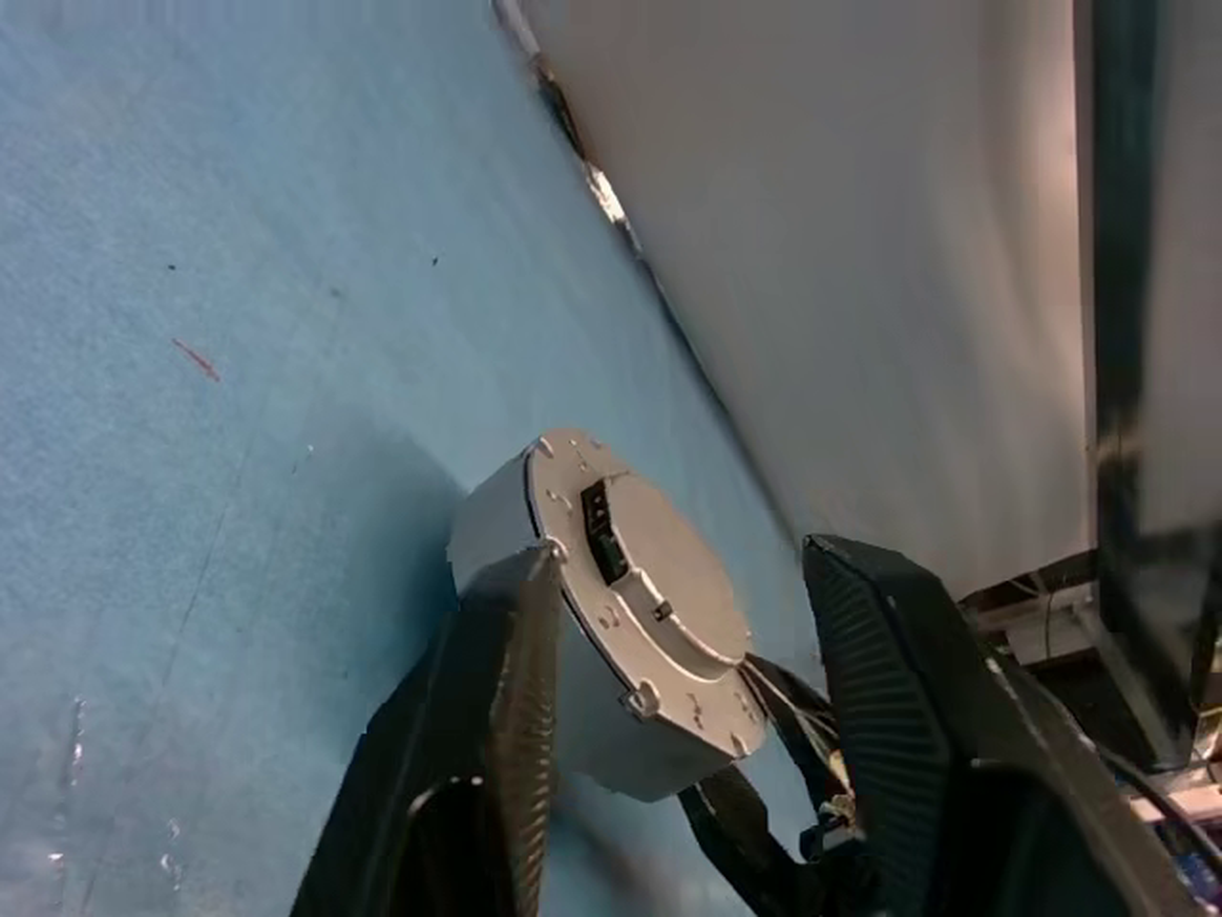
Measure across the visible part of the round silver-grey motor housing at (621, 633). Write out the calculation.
True span ≈ 8.7 cm
Edge pixels: (520, 455), (704, 777)
Span in pixels = √((704 - 520)² + (777 - 455)²) = 371 px
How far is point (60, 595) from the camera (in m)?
0.11
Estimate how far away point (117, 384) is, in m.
0.13
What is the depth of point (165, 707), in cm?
11.6
